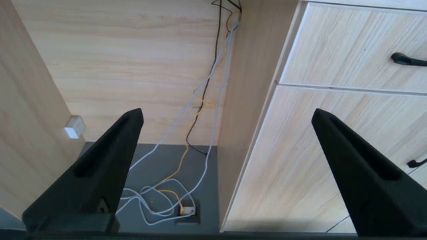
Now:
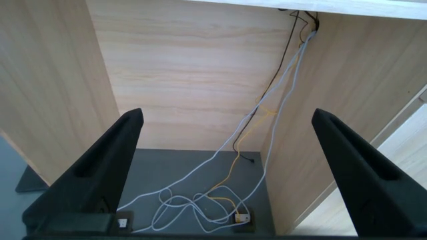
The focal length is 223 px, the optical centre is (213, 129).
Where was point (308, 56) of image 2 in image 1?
[236, 46]
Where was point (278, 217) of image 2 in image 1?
[221, 211]
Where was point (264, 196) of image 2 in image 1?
[213, 188]
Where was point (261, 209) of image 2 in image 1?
[208, 203]
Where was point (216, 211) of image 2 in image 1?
[162, 204]
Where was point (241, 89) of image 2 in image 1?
[183, 81]
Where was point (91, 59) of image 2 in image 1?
[17, 48]
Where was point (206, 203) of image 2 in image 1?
[153, 196]
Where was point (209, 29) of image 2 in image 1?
[137, 19]
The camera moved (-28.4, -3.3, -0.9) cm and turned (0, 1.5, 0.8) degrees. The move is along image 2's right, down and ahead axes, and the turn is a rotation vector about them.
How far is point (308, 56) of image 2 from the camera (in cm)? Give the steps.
Same point in image 1: (236, 46)
Lens distortion: small
Without the rotation = (236, 46) rotated by (0, -1.5, -0.8) degrees = (229, 46)
Shift in x = 229 - 308 = -79 px
Pixels from centre = 229 - 213 = 16 px
Depth = (focal length * move right - pixels from centre * move ahead) / shift = (223 * (-28.4) - 16 * (-0.9)) / (-79) = (-6333.2 - (-14.4)) / (-79) = -6318.8 / (-79) = 80.0 cm
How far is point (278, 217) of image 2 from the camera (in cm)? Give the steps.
Same point in image 1: (221, 211)
Lens distortion: small
Without the rotation = (221, 211) rotated by (0, -1.5, -0.8) degrees = (216, 211)
Shift in x = 216 - 278 = -62 px
Pixels from centre = 216 - 213 = 3 px
Depth = (focal length * move right - pixels from centre * move ahead) / shift = (223 * (-28.4) - 3 * (-0.9)) / (-62) = (-6333.2 - (-2.7)) / (-62) = -6330.5 / (-62) = 102.1 cm
